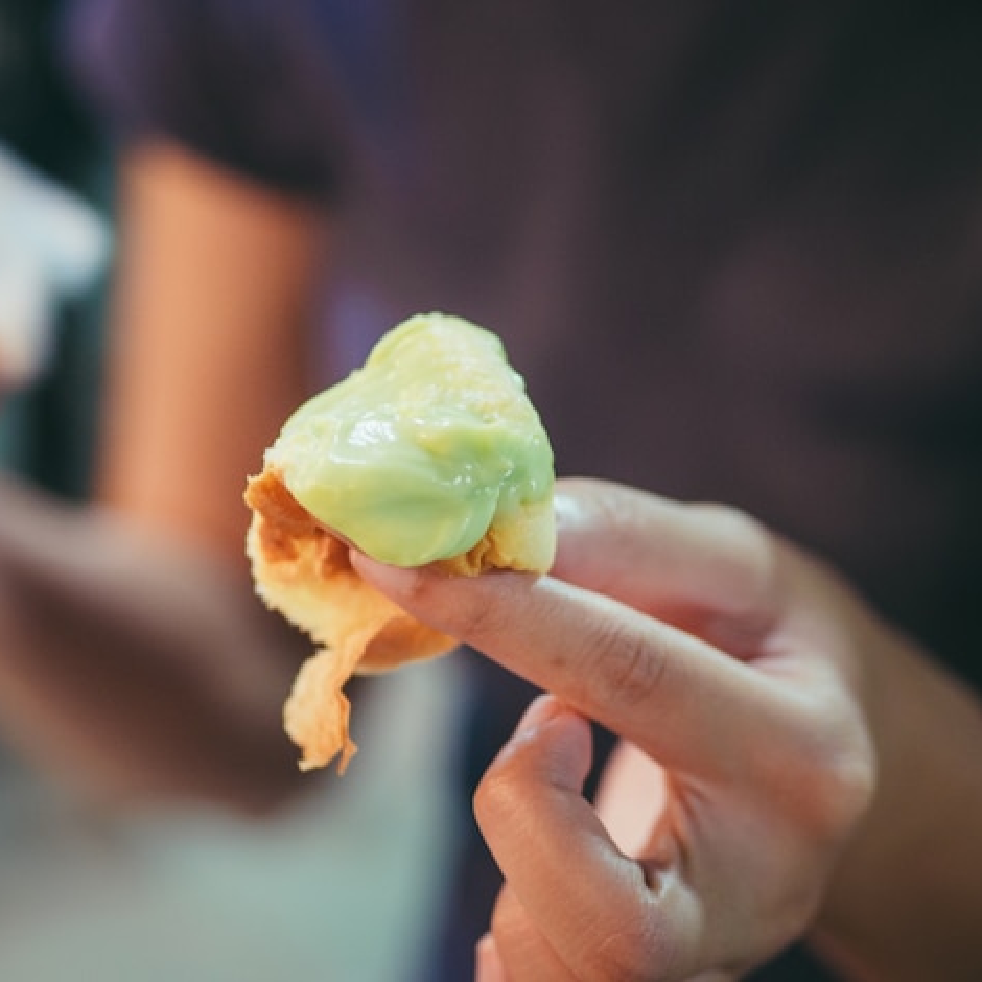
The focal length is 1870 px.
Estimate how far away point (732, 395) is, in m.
0.414
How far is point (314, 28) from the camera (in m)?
0.471
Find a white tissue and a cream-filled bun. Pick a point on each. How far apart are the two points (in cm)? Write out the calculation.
White tissue: at (9, 245), depth ≈ 48.0 cm
Cream-filled bun: at (395, 506), depth ≈ 25.8 cm
Offset in the image plane ≈ 11.8 cm
Depth offset = 48.0 − 25.8 = 22.2 cm
Total distance = √(offset in the image plane² + depth offset²) = √(11.8² + 22.2²) = 25.1 cm
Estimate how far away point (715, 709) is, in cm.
27.4
